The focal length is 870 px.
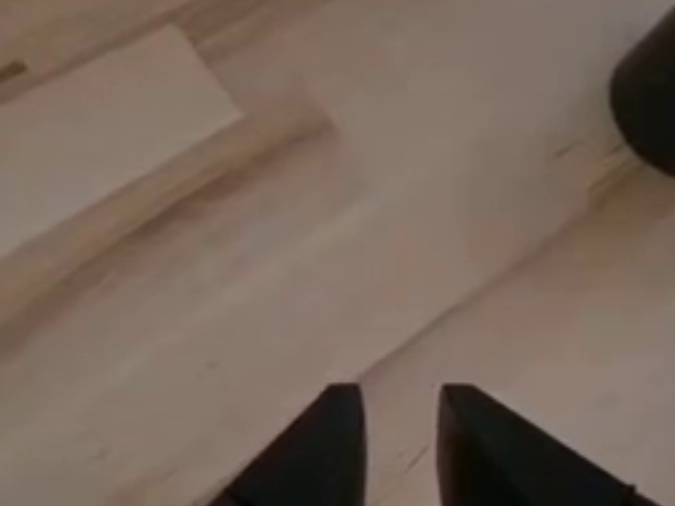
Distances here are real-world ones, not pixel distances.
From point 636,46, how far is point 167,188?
18.8cm

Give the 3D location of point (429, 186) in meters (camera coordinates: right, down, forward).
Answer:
(0.033, -0.024, 0.310)

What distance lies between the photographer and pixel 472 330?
297mm

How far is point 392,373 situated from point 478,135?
0.10 m

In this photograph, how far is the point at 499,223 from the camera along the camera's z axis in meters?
0.31

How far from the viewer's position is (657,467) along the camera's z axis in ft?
0.98

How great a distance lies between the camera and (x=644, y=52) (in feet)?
1.07

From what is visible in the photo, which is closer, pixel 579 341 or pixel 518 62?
pixel 579 341

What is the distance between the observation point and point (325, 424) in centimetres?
9.2

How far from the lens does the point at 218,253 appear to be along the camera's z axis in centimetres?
28.2

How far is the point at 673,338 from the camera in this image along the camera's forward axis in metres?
0.32

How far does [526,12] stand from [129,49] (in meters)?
0.15

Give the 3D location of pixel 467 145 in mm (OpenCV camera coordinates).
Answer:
(47, -39, 319)

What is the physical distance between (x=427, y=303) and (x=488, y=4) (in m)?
0.13

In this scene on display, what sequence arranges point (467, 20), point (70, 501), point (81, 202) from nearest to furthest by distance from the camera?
point (70, 501) → point (81, 202) → point (467, 20)

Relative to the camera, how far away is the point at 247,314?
0.28 meters

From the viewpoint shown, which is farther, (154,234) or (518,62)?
(518,62)

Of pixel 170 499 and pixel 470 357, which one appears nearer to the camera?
pixel 170 499

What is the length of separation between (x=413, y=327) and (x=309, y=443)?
207mm

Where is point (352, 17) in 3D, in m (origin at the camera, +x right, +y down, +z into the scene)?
(0.005, -0.086, 0.322)

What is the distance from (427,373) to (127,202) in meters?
0.11

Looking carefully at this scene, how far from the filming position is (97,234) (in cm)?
27.3

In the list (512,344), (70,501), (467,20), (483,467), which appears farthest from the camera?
(467,20)
